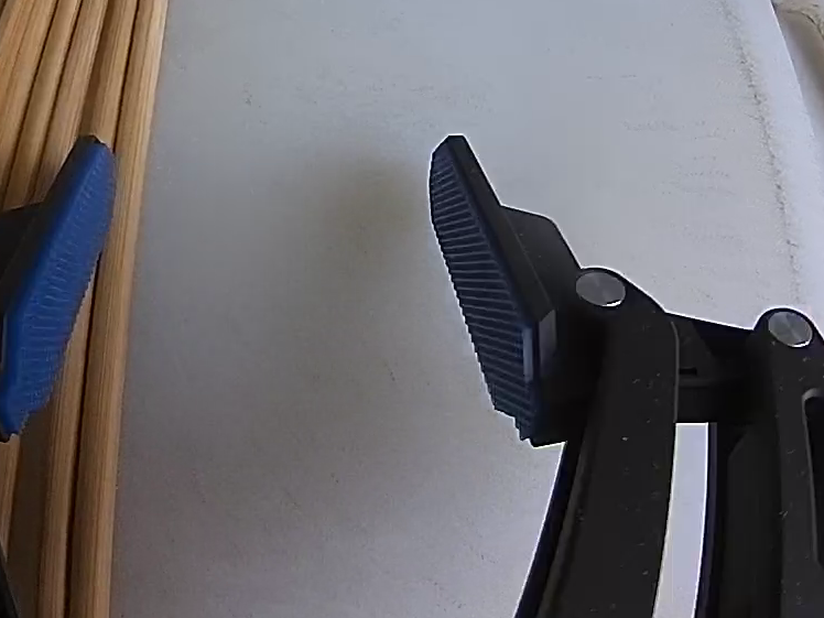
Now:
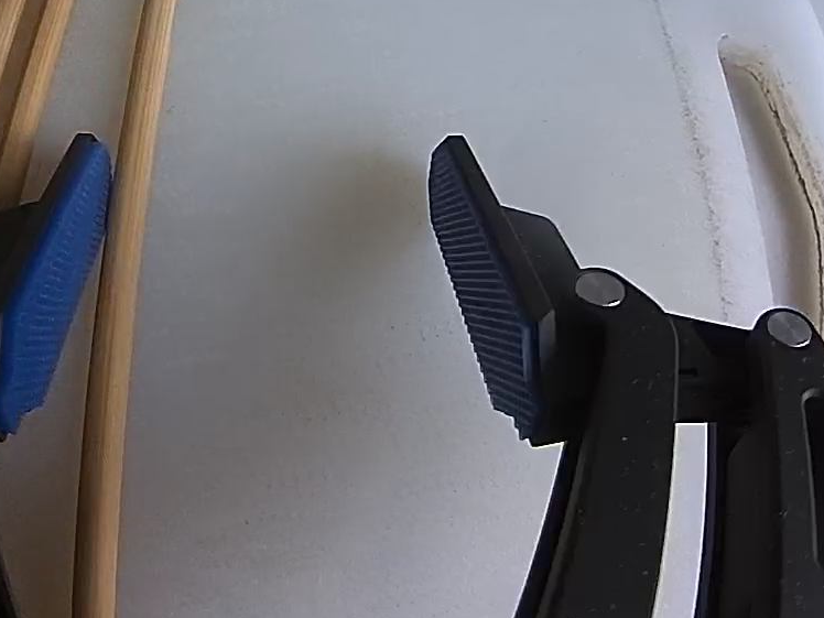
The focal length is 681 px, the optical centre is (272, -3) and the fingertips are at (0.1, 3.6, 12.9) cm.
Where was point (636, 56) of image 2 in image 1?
[688, 10]
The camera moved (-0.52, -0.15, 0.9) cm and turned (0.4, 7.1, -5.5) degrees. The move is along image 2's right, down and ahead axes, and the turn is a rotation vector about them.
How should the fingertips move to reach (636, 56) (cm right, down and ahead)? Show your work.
In image 1: (688, 10)
Lens distortion: too large to triangulate
Estimated depth ≈ 14.3 cm
Right of the camera ≈ 8.5 cm
Down from the camera ≈ 1.4 cm
From the fingertips = (right, down, depth) - fingertips = (8.5, 1.4, 14.3) - (0.1, 3.6, 12.9) = (8.4, -2.2, 1.4) cm
Would closing now pinch that exact spot? no
